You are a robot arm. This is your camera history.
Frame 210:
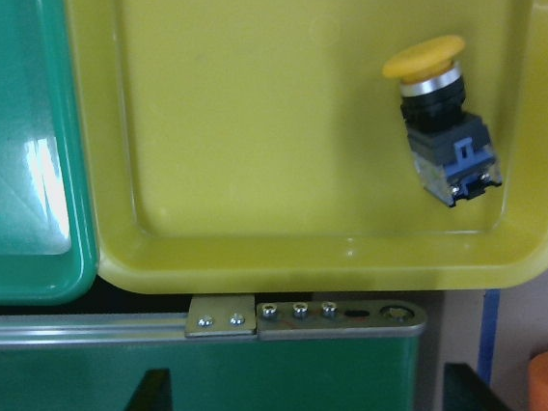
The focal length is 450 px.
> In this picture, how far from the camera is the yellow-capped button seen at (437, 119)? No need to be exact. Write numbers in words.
twenty-two centimetres
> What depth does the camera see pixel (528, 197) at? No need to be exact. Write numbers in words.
twenty-five centimetres
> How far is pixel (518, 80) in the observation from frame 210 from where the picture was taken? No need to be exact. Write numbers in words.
twenty-four centimetres
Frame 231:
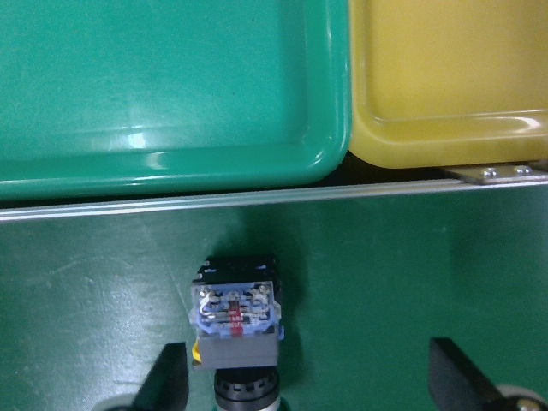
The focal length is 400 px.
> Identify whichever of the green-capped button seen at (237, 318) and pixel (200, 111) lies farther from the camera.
pixel (200, 111)
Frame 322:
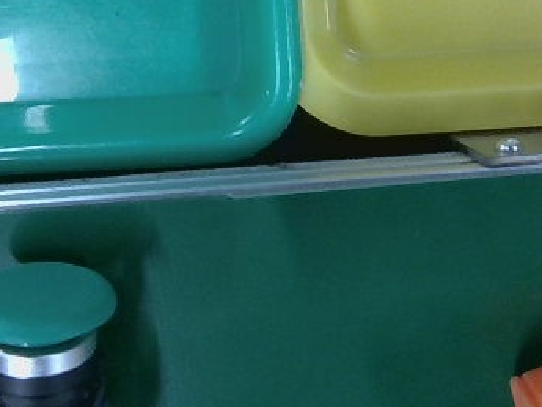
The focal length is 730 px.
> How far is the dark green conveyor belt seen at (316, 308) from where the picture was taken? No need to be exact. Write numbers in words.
twenty-five centimetres
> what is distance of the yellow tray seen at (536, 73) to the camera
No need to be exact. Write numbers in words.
twenty-four centimetres
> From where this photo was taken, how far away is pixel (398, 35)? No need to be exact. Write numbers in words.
twenty-six centimetres
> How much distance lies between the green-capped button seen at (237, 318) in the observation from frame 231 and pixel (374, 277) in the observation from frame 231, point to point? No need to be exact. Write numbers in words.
seven centimetres
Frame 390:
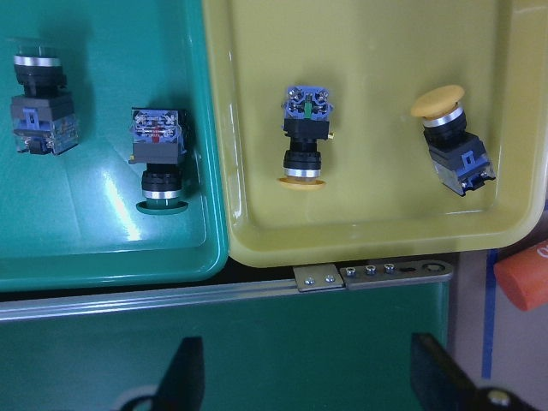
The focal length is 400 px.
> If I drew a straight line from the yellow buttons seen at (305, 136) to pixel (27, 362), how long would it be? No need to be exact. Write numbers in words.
twenty-six centimetres
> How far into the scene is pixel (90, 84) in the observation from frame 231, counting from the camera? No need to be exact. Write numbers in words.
twenty-three centimetres
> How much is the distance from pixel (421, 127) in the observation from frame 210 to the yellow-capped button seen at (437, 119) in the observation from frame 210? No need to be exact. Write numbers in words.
one centimetre
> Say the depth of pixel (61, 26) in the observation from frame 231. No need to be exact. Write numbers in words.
twenty-two centimetres
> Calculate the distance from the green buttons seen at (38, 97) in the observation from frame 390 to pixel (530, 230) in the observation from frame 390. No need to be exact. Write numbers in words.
thirty-eight centimetres
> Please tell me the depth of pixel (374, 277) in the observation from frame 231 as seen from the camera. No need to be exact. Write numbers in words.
twenty-one centimetres
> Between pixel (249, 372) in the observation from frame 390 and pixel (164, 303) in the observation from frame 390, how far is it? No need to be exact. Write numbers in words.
eight centimetres
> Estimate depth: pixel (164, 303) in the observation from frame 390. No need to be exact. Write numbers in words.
twenty-nine centimetres
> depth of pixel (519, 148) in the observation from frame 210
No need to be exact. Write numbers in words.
twenty-five centimetres
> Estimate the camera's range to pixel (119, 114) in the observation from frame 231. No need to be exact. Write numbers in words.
twenty-three centimetres
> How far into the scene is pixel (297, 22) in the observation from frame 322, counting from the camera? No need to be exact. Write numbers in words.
twenty-three centimetres
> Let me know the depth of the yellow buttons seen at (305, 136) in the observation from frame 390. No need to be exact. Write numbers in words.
twenty-nine centimetres
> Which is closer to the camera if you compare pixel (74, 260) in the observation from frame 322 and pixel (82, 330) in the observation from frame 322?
pixel (82, 330) in the observation from frame 322
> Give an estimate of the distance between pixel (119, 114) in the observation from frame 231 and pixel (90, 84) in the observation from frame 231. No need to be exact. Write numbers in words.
two centimetres
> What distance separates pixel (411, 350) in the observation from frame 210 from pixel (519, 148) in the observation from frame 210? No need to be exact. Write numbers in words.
thirteen centimetres
